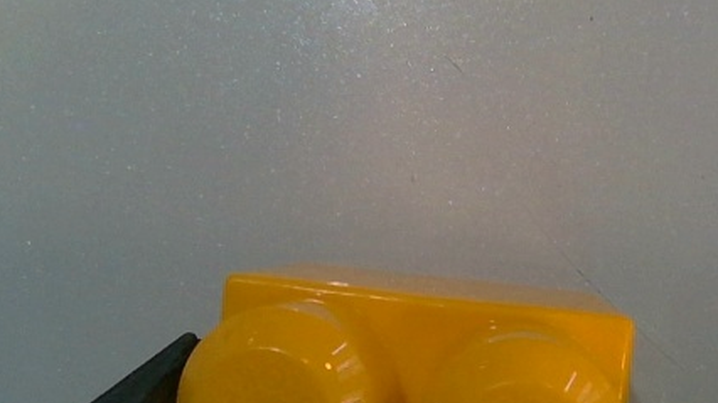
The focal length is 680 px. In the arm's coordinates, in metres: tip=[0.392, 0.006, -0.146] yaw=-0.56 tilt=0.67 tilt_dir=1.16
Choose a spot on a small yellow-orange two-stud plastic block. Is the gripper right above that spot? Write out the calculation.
Small yellow-orange two-stud plastic block: pixel (472, 398)
Going straight down, the gripper lands at: (479, 364)
Gap right in the image ≈ -0.001 m
Gap up in the image ≈ -0.002 m
Image right, in the arm's axes = (cos(yaw), sin(yaw)) = (cos(-0.56), sin(-0.56)) = (0.847, -0.531)
Image up, in the arm's axes = (-sin(yaw), cos(yaw)) = (0.531, 0.847)
Move = gap right × image right + gap up × image up = -0.001 × (0.847, -0.531) + (-0.002) × (0.531, 0.847) = (-0.002, -0.001) m
Target = tip + move = (0.392, 0.006) + (-0.002, -0.001) = (0.390, 0.005) m
Length of the move = √((-0.002)² + (-0.001)²) = 0.002 m
Lined up (within 0.02 m)? 0.002 < 0.02, so yes
